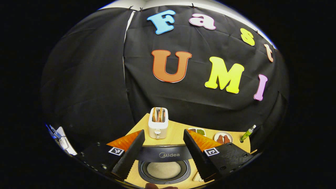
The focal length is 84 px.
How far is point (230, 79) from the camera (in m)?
0.528
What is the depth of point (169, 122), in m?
0.661
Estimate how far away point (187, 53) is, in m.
0.561
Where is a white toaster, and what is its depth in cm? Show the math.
Pixel: (158, 123)
Opposite edges: (148, 122), (168, 123)
Apparent size = √((168 - 148)² + (123 - 122)²) = 20 px
Physical size ≈ 11.3 cm
Distance = focal length · physical size / apparent size = 84 · 11.3 / 20 = 47.5 cm
